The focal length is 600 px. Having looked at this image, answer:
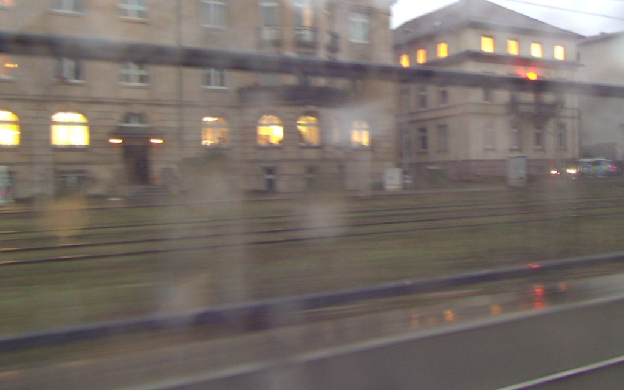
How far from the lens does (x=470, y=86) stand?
4751 cm

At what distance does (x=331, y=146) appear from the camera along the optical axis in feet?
130

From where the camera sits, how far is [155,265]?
19.3 feet

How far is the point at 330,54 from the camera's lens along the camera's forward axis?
134ft

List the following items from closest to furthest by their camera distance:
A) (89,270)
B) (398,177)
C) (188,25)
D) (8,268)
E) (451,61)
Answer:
(188,25) → (89,270) → (8,268) → (398,177) → (451,61)

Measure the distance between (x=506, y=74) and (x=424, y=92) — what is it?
710cm

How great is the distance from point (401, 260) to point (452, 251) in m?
0.75

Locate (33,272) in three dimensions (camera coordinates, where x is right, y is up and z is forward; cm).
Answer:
(-259, -69, 571)

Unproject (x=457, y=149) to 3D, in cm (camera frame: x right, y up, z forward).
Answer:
(1199, 365, 4865)

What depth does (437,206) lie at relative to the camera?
1358 cm

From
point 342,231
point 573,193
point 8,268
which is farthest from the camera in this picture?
point 342,231

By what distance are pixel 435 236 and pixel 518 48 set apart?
154 ft

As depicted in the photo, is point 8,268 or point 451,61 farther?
point 451,61

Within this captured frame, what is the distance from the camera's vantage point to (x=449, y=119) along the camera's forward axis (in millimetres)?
49386

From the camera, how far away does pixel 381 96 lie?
4375cm

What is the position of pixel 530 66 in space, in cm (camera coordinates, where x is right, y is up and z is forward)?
(1887, 1064, 5047)

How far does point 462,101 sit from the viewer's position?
47.8 m

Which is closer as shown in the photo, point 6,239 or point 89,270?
point 89,270

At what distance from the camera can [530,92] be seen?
50585 mm

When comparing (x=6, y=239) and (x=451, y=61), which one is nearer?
(x=6, y=239)

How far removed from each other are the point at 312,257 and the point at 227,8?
3.37 metres

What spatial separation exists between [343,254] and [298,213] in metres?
5.97

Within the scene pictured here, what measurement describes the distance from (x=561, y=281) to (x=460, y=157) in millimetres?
45386
